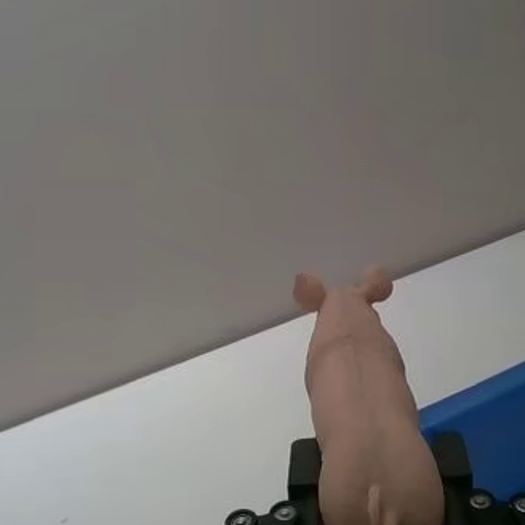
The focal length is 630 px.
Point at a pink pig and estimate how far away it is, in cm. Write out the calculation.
Pixel: (381, 492)
Opposite edges: (316, 434), (417, 422)
Apparent size = √((417 - 316)² + (434 - 422)²) = 102 px
Physical size ≈ 2.6 cm
Distance = focal length × physical size / apparent size = 630 × 2.6 / 102 = 16.1 cm
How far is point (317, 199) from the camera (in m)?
0.55
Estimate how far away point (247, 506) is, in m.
0.38
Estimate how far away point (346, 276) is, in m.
0.58
